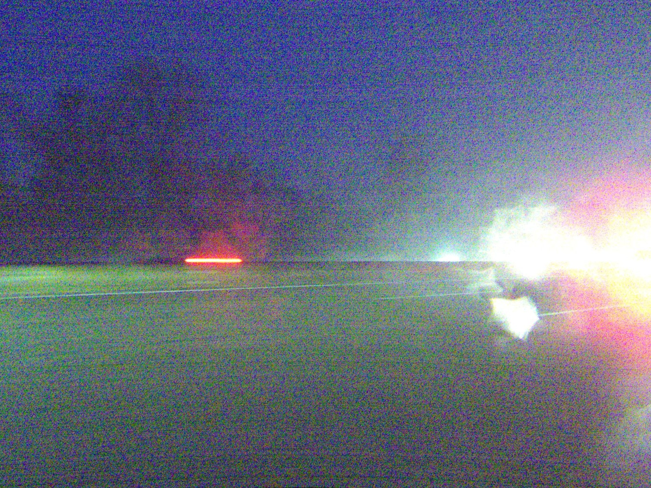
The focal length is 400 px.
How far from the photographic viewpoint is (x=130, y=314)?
7869 mm

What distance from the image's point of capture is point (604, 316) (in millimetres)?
9294

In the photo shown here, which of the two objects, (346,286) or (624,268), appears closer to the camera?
(346,286)

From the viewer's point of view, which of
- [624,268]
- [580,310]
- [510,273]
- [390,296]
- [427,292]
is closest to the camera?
[580,310]

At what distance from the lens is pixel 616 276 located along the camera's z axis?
17761mm

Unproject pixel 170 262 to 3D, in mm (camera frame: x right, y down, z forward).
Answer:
(-6384, 705, 16084)

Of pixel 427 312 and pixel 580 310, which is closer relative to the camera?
pixel 427 312

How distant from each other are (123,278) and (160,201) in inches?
2230

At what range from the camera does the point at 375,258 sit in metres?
22.1

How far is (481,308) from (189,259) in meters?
11.6

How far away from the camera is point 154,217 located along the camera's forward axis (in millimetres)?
64484

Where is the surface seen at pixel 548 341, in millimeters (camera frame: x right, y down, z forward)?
(3603, 1527, 6703)

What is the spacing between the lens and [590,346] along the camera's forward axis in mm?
6469

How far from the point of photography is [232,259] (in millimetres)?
17513

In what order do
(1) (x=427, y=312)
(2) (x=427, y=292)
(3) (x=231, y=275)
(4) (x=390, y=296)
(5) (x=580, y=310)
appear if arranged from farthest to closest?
(3) (x=231, y=275), (2) (x=427, y=292), (4) (x=390, y=296), (5) (x=580, y=310), (1) (x=427, y=312)

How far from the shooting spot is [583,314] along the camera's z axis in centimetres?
951

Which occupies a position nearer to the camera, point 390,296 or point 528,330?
point 528,330

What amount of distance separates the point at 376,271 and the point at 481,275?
22.6 ft

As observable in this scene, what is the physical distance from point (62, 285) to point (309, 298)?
24.1 ft

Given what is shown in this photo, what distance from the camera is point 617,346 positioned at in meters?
6.58

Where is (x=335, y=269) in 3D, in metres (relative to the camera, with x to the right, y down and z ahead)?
(0.42, 1.05, 17.17)

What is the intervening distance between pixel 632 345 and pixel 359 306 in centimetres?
514

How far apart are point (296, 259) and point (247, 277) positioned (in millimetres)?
4909
